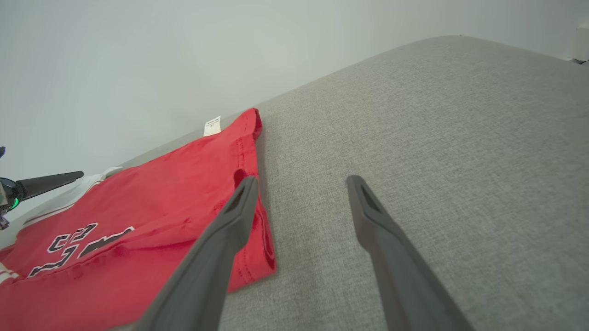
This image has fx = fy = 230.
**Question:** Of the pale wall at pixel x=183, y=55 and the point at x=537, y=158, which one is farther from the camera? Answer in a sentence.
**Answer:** Of the point at x=537, y=158 and the pale wall at pixel x=183, y=55, the one farther from the camera is the pale wall at pixel x=183, y=55.

